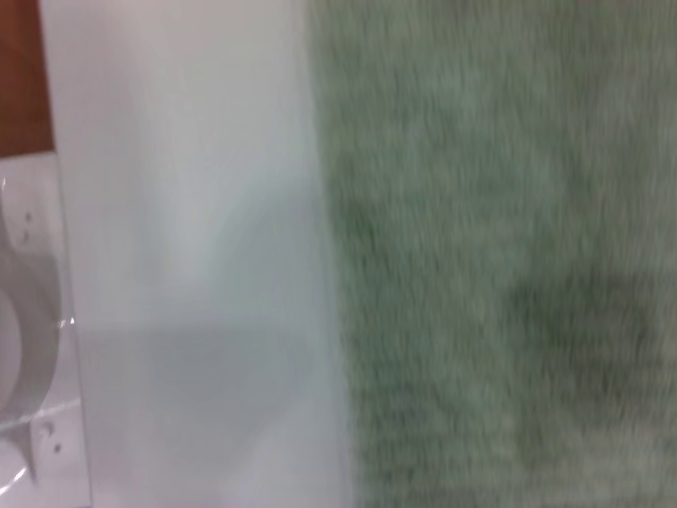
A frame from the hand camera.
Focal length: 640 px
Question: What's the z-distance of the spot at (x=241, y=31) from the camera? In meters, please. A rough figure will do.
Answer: roughly 0.23 m

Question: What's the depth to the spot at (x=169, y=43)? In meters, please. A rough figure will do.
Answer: roughly 0.23 m

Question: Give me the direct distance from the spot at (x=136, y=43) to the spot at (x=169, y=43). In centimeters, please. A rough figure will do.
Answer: roughly 1 cm

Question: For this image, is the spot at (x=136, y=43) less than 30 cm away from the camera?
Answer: yes

